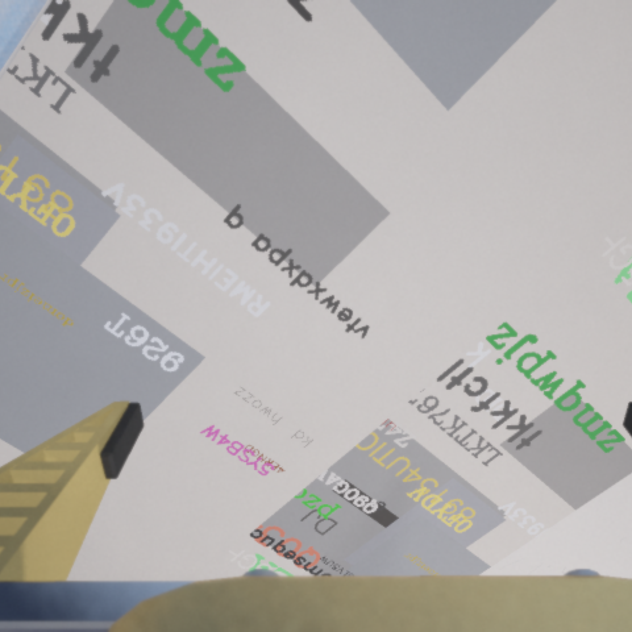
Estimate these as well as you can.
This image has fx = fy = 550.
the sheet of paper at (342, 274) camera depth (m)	0.148
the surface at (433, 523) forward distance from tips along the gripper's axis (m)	0.051
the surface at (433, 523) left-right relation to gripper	right
